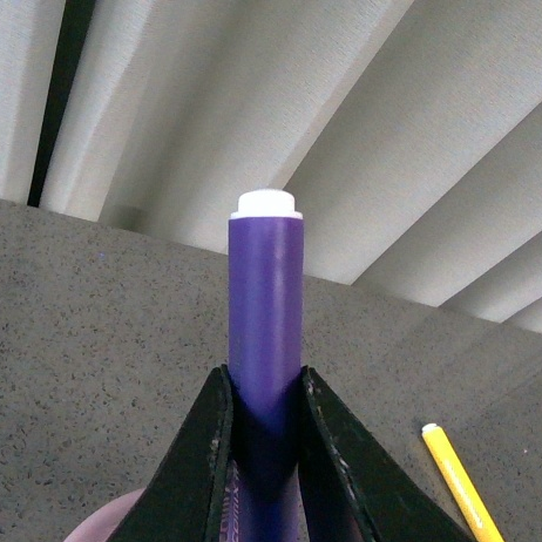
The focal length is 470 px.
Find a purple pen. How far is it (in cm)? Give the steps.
Position in the image: (265, 252)
Endpoints: (230, 375), (298, 377)
Span in the image = √((298 − 230)² + (377 − 375)²) = 68 px
Real span ≈ 1.3 cm
Distance from the camera = focal length × real span / span in the image = 470 × 1.3 / 68 = 9.0 cm
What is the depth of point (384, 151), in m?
0.37
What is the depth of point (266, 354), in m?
0.09
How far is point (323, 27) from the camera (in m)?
0.28
